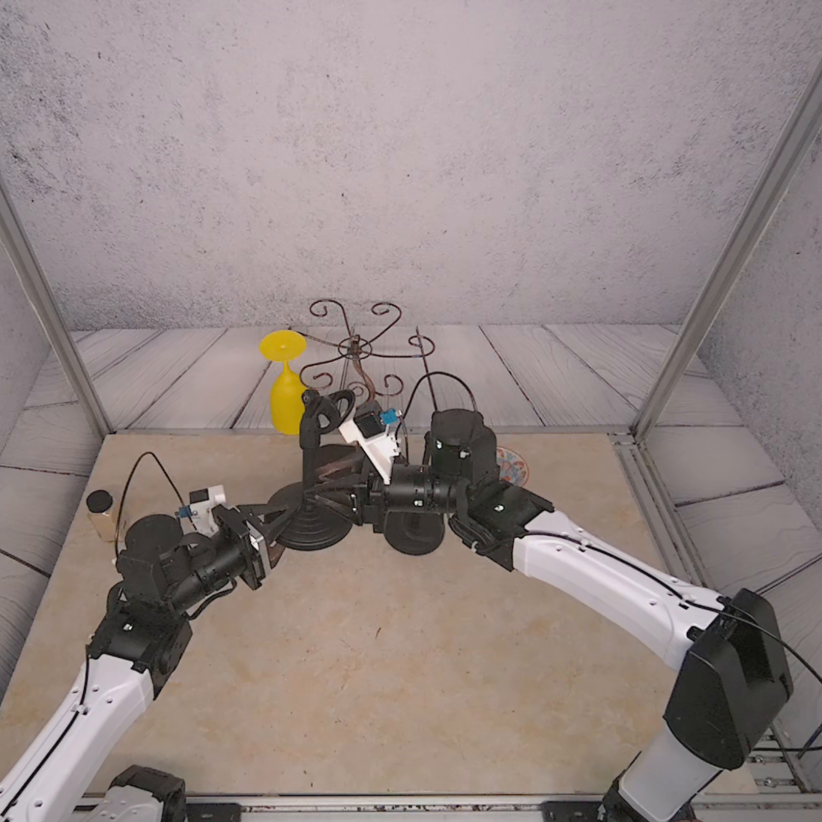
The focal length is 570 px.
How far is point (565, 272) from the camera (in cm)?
99.6
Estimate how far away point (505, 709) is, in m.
0.85
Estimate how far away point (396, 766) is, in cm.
80.5
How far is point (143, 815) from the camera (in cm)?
60.9
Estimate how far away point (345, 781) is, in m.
0.80
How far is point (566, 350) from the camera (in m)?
1.13
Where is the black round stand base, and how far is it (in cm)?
(419, 533), 106.4 cm
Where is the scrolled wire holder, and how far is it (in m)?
(362, 351), 0.921 m
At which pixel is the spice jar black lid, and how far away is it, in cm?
(100, 500), 99.2 cm
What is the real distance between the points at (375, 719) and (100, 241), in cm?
89.0
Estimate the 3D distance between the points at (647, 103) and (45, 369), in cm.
106.6
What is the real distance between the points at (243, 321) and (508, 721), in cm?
82.3
